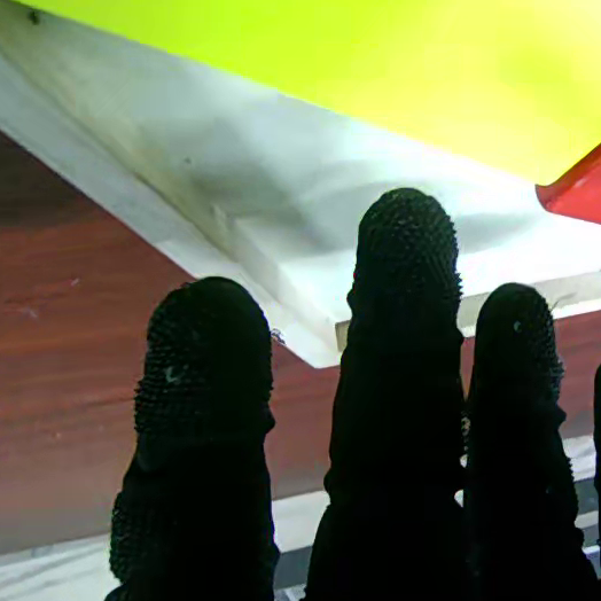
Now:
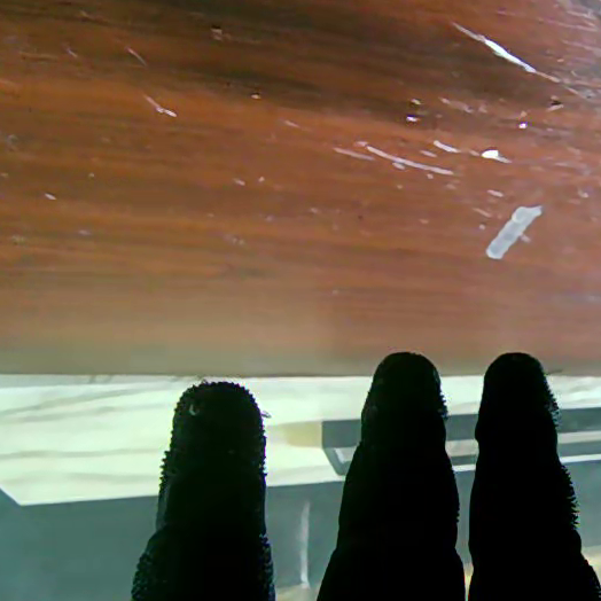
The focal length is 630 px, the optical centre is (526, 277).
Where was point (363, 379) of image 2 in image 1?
[311, 496]
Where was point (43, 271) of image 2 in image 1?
out of view
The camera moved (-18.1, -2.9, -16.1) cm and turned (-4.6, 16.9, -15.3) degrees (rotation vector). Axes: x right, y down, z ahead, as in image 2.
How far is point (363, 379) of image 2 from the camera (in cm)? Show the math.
Match in image 1: (311, 496)
Lens distortion: small
With the camera's turn undone = (311, 496) rotated by (4.6, -16.9, 15.3) degrees = (27, 374)
Disparity in x = 27 − 363 = -336 px
Pixels from centre = 27 − 526 = -499 px
Depth = (focal length × move right − pixels from centre × move ahead) / disparity = (630 × (-18.1) − (-499) × (-16.1)) / (-336) = (-11403 − 8033.9) / (-336) = -19436.9 / (-336) = 57.8 cm
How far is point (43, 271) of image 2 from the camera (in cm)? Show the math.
Match in image 1: out of view, so can't triangulate
Estimated depth ≈ 26.9 cm
